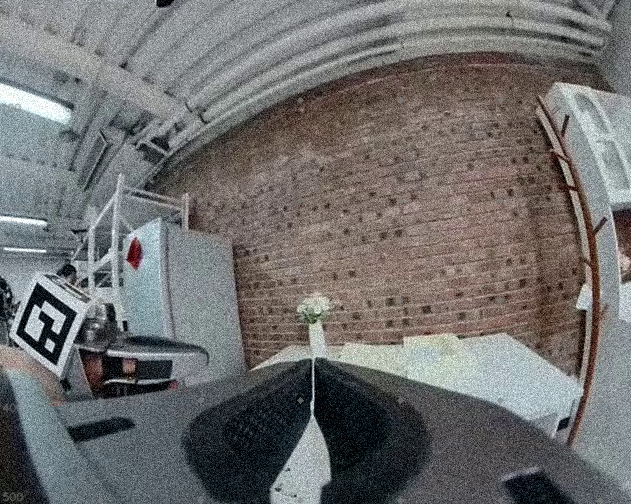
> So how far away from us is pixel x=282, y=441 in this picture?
7 centimetres.
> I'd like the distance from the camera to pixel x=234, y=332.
122 centimetres.
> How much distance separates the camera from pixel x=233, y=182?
146 centimetres.
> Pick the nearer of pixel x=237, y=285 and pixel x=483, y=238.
Pixel x=483, y=238.
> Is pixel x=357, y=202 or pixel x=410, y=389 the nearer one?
Pixel x=410, y=389.
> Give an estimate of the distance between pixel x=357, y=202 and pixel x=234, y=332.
112 centimetres.
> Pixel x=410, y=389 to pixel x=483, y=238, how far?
112 centimetres.
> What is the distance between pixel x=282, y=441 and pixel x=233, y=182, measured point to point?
164 centimetres.
